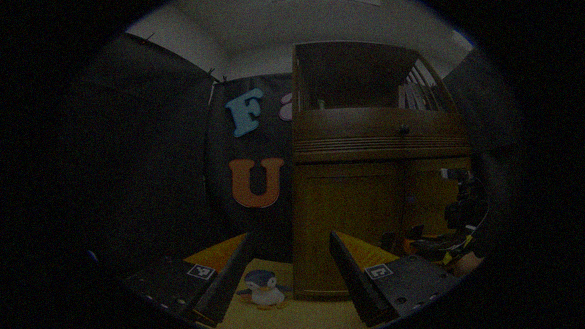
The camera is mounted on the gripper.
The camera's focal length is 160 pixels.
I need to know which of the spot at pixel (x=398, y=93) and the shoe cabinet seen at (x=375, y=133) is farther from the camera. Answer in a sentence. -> Of the spot at pixel (x=398, y=93) and the shoe cabinet seen at (x=375, y=133), the more remote from the camera is the spot at pixel (x=398, y=93).
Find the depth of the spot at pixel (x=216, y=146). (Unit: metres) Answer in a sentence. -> The depth of the spot at pixel (x=216, y=146) is 0.774 m.
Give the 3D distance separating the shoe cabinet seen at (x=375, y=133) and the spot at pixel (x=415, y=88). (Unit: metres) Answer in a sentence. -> The distance of the shoe cabinet seen at (x=375, y=133) from the spot at pixel (x=415, y=88) is about 0.531 m.
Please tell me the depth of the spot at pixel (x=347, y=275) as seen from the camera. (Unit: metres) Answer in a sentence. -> As far as I can tell, the spot at pixel (x=347, y=275) is 0.079 m from the camera.
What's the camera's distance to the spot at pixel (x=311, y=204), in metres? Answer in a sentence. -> The camera depth at the spot at pixel (x=311, y=204) is 0.338 m.
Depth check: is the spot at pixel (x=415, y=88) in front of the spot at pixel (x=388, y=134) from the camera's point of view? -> No.
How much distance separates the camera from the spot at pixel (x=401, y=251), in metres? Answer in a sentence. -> In this image, the depth of the spot at pixel (x=401, y=251) is roughly 0.280 m.
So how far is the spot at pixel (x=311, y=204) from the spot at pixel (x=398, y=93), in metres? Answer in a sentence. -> The spot at pixel (x=311, y=204) and the spot at pixel (x=398, y=93) sit about 0.655 m from each other.
